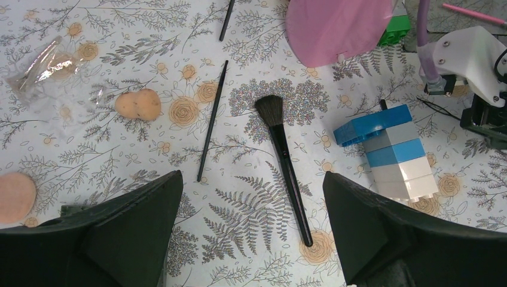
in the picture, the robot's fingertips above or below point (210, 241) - Above.
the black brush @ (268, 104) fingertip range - 188 millimetres.
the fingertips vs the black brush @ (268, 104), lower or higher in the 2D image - Lower.
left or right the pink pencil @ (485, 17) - Right.
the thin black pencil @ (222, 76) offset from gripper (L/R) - Left: 41 millimetres.
